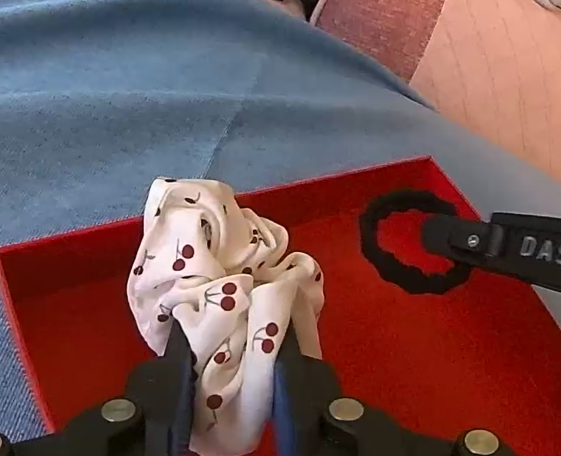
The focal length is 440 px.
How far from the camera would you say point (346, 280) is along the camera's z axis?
0.686ft

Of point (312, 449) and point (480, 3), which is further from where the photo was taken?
point (480, 3)

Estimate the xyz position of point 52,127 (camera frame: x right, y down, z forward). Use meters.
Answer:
(-0.105, -0.047, 0.182)

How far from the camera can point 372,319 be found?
203 millimetres

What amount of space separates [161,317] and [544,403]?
232mm

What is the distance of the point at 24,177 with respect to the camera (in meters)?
0.166

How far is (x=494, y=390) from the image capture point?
20.8cm

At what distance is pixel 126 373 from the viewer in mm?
139

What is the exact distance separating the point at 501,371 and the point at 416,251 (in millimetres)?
87

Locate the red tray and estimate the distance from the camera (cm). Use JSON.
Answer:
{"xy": [419, 378], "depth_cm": 19.3}

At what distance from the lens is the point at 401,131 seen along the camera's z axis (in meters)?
0.343

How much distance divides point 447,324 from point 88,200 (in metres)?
0.190

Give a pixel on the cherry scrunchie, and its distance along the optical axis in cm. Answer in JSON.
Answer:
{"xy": [225, 299], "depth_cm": 10.8}

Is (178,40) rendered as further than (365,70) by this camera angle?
No

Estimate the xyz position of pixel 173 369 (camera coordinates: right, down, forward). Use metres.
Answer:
(-0.023, 0.031, 0.092)

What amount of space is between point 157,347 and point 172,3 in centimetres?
24.5

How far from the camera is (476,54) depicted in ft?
1.312

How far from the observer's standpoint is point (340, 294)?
203 mm

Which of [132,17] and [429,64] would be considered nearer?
[132,17]
